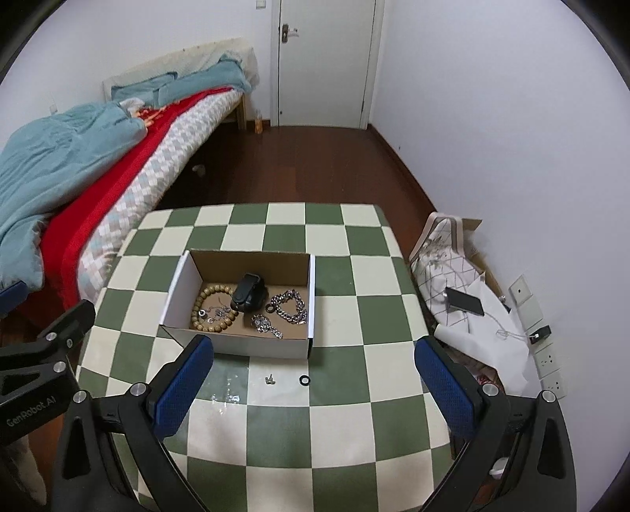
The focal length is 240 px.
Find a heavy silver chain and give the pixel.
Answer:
(291,307)

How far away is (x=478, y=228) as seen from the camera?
0.824 m

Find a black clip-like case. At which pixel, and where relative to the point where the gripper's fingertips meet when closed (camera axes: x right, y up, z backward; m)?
(248,294), offset (-0.081, 0.004, -0.165)

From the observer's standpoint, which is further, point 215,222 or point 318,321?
point 215,222

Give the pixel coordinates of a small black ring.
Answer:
(304, 380)

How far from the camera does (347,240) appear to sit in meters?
0.438

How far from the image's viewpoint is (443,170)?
3.391 feet

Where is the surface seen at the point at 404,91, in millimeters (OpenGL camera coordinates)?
(627, 1211, -1259)

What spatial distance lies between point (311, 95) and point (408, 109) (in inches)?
38.27

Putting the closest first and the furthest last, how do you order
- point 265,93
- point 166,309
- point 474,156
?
point 166,309, point 474,156, point 265,93

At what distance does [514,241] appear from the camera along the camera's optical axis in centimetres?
62.7

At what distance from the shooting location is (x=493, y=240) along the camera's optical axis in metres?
0.740

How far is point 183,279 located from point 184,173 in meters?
1.492

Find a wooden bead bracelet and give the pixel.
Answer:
(205, 305)

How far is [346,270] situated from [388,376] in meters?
0.181

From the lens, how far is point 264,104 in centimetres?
181.8

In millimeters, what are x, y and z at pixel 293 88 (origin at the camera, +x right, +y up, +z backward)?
(-179, 1588, -1721)

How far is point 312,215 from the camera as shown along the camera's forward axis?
478 mm

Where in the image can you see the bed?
(99, 158)

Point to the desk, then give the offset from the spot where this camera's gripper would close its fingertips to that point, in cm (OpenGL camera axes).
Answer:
(354, 414), offset (4.9, -14.1, -12.5)

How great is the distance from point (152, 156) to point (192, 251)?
60.0 centimetres

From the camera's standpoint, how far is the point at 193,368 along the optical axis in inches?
3.33

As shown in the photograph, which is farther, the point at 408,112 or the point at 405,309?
the point at 408,112
